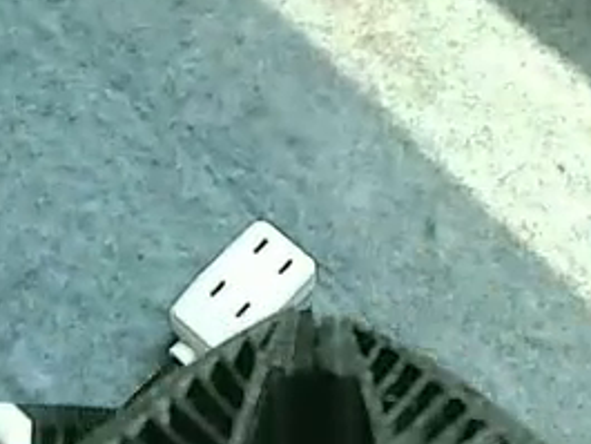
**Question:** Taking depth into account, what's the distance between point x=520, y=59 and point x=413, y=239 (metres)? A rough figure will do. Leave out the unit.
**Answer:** 0.09

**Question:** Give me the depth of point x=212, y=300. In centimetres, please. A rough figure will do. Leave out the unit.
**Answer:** 35

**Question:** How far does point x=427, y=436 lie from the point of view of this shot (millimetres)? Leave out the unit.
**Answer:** 104

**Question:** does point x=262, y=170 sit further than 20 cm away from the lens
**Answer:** Yes.

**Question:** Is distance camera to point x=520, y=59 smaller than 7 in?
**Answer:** No.

